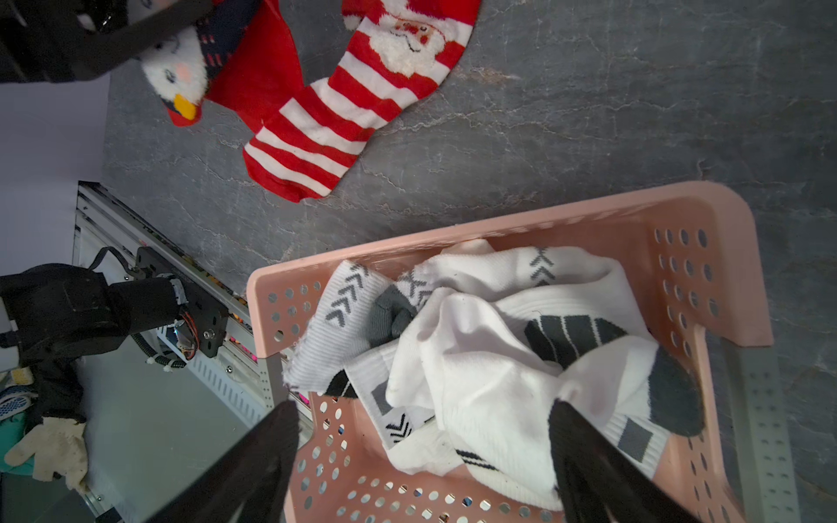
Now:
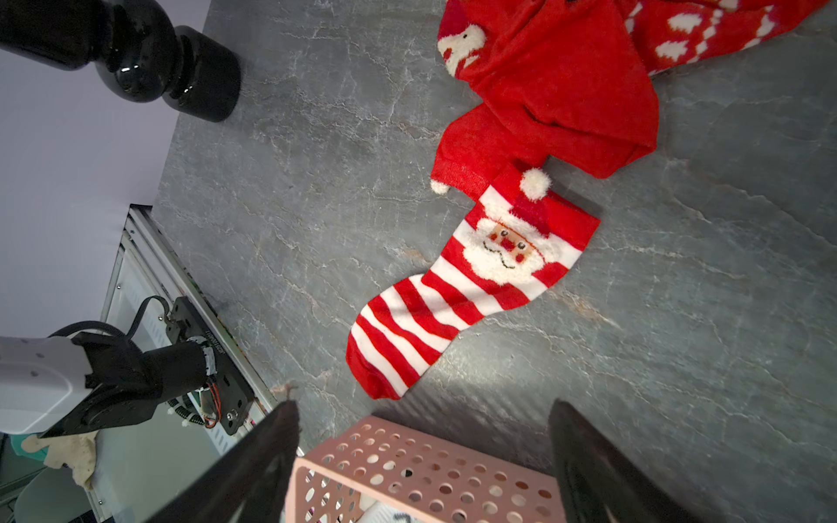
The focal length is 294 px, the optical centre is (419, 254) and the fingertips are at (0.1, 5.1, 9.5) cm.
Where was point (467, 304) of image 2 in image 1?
[381, 104]
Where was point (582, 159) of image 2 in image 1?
out of view
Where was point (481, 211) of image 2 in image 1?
[381, 7]
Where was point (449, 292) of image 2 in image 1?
[361, 96]
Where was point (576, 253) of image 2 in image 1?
[469, 28]
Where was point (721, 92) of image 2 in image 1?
out of view
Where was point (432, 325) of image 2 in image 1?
[347, 133]
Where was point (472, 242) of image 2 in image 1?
[378, 29]
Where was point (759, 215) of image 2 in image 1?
out of view
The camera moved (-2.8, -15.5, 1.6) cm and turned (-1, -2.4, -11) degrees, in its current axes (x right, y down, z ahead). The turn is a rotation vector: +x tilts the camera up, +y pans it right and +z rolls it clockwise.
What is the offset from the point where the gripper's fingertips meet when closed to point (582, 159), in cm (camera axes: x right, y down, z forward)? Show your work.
In image 1: out of view, so can't triangulate
Depth ≈ 19.1 cm
Right of the camera ≈ 10.6 cm
Down from the camera ≈ -5.7 cm
Offset = (right, down, depth) - fingertips = (10.6, -5.7, 19.1) - (0.1, 5.1, 9.5) = (10.5, -10.8, 9.6) cm
Between the fingers? no
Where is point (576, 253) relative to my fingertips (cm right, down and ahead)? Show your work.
In image 1: (469, 28)
Lens distortion: small
Without the rotation = (469, 28) rotated by (1, 2.4, 11) degrees = (526, 32)
Parallax in y = 32 - 253 = -221 px
Pixels from centre = 32 - 254 = -222 px
Depth = (focal length * move down - pixels from centre * move ahead) / parallax = (294 * (-15.5) - (-222) * 1.6) / (-221) = (-4557 - (-355.2)) / (-221) = -4201.8 / (-221) = 19.0 cm
Right of the camera = (x - centre x) * depth / focal length = (576 - 419) * 19.0 / 294 = 10.1 cm
Down from the camera = (y - centre y) * depth / focal length = (253 - 254) * 19.0 / 294 = -0.1 cm
Offset = (right, down, depth) - fingertips = (10.1, -0.1, 19.0) - (0.1, 5.1, 9.5) = (10.0, -5.2, 9.5) cm
Between the fingers? no
